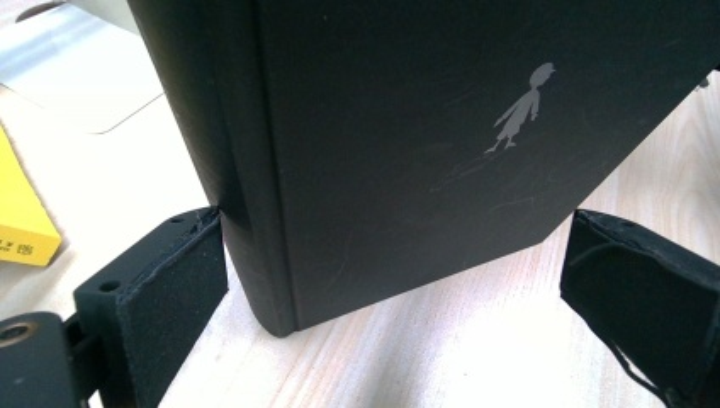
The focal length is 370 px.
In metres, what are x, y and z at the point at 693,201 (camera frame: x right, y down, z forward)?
(0.212, -0.002, 0.232)

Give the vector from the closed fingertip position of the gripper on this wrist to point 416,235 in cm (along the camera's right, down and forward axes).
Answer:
(1.0, 0.3, 1.0)

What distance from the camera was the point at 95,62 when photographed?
0.248 meters

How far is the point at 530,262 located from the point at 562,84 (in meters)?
0.130

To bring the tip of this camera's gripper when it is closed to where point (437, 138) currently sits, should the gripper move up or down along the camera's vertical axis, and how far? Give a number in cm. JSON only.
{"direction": "up", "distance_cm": 2.2}

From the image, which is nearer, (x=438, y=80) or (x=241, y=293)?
(x=438, y=80)

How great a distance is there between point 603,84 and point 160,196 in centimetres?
19.7

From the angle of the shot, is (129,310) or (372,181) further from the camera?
(372,181)

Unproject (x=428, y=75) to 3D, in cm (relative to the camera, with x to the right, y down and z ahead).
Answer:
(1.3, -2.4, 6.9)

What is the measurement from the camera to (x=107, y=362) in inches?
2.39

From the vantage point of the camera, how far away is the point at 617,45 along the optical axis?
8.4 cm

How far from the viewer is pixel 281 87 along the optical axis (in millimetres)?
59

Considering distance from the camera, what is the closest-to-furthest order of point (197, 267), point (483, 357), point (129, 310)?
point (129, 310)
point (197, 267)
point (483, 357)

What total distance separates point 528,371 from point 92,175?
0.239 meters

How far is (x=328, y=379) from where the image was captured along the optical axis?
15.3cm

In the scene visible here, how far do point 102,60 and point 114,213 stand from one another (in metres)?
0.132

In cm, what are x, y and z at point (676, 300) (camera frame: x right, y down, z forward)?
(5.4, 1.6, 6.3)

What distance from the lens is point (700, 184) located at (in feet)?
0.791

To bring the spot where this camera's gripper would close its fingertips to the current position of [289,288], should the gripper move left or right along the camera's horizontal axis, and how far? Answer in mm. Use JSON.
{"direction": "left", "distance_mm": 31}

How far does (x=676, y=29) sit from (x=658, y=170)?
0.656 feet

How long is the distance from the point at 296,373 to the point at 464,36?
0.140m

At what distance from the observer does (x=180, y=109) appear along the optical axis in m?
0.073

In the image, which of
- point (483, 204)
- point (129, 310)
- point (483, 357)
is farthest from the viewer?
point (483, 357)

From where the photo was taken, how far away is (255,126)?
2.52 inches

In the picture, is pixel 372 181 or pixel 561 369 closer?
pixel 372 181

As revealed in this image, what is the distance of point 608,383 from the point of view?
0.163m

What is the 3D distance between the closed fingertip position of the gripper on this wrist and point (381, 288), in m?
0.054
